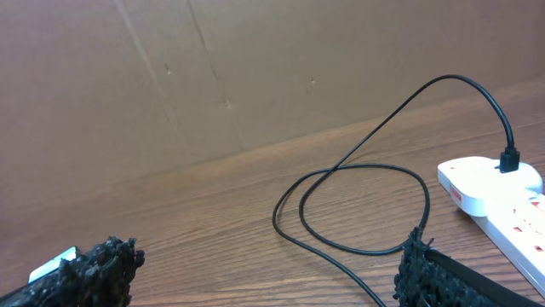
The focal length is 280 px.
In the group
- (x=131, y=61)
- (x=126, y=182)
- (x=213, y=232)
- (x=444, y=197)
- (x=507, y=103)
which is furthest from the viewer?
(x=126, y=182)

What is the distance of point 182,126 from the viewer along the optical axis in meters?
0.65

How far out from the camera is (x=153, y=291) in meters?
0.35

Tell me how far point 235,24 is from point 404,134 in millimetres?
387

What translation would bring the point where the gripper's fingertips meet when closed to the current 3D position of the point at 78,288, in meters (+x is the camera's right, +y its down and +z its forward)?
(-0.046, -0.002, -0.028)

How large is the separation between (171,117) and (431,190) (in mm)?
541

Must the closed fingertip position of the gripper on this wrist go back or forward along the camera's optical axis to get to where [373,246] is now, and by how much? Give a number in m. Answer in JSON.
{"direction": "forward", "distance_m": 0.216}

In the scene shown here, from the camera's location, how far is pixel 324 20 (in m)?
0.53

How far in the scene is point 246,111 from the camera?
62.3 centimetres

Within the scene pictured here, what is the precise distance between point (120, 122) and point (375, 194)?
23.32 inches

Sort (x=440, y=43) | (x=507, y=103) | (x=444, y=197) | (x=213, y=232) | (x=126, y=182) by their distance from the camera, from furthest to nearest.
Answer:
(x=126, y=182)
(x=440, y=43)
(x=507, y=103)
(x=213, y=232)
(x=444, y=197)

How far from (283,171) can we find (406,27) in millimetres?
359

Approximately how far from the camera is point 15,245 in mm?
600

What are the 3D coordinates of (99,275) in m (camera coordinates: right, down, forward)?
(-0.046, 0.033, 0.074)

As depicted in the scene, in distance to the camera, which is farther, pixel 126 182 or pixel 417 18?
pixel 126 182

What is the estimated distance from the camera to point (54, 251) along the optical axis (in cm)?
52.0

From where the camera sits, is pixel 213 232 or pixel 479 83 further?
pixel 479 83

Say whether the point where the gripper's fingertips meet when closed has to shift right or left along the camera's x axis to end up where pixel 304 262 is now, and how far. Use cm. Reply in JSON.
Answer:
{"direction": "right", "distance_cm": 4.0}

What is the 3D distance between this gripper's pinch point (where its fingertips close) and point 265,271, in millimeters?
254

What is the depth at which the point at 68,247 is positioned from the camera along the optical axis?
0.52 meters

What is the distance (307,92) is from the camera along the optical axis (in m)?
0.59

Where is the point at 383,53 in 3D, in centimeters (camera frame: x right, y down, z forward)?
(22.5, -19.6, 54.5)

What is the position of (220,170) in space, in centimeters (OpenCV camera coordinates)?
(-10.8, 3.9, 61.2)

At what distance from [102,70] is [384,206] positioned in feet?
2.07

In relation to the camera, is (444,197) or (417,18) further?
(417,18)

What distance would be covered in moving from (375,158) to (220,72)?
360 mm

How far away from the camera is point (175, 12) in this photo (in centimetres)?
54.7
